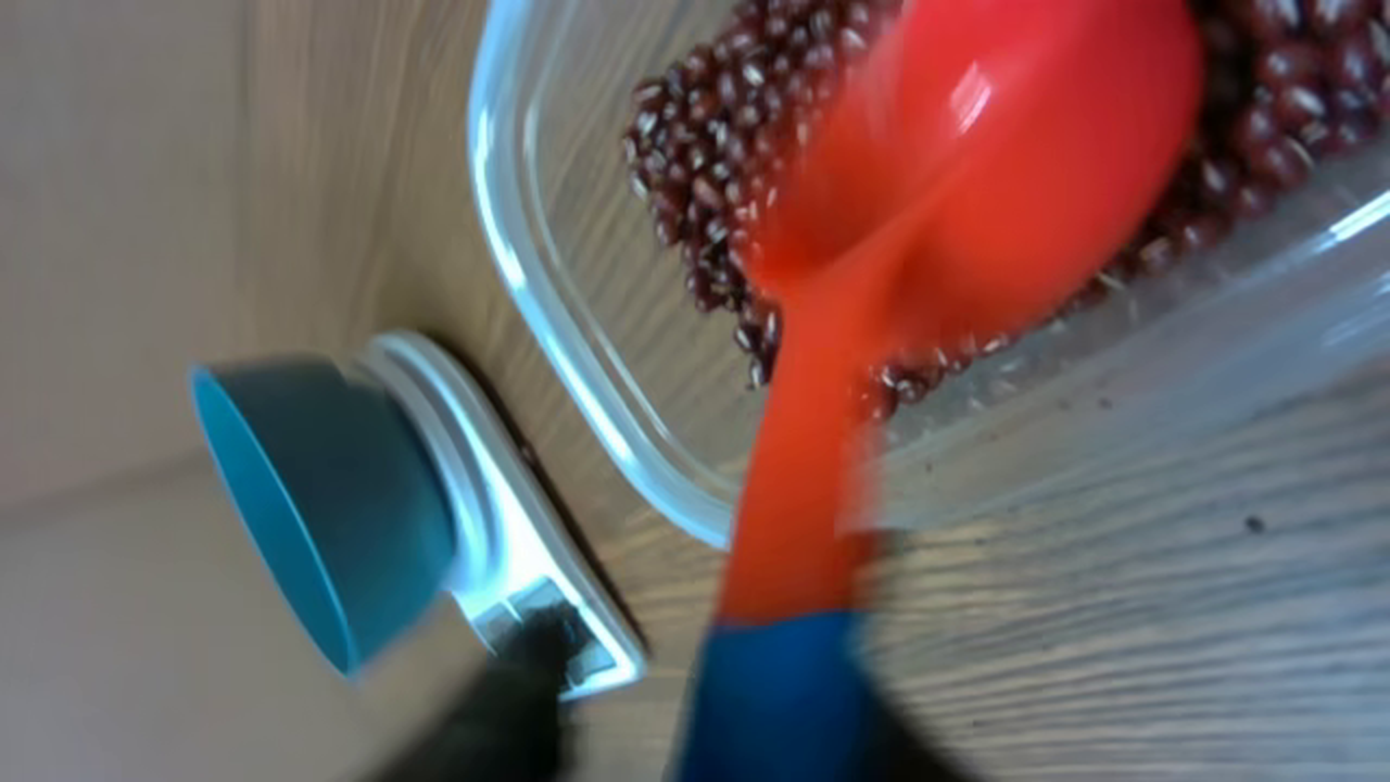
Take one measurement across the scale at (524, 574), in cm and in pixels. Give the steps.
Real size ≈ 21.4 cm
Opposite edges: (371, 342), (594, 694)
Apparent size = √((594 − 371)² + (694 − 342)²) = 417 px
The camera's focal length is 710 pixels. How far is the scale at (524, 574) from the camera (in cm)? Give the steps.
Distance = focal length × real size / apparent size = 710 × 21.4 / 417 = 36.4 cm
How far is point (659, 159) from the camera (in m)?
0.161
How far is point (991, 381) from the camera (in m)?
0.169
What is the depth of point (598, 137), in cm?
23.4
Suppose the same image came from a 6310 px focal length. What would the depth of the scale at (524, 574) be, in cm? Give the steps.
Distance = focal length × real size / apparent size = 6310 × 21.4 / 417 = 323.8 cm
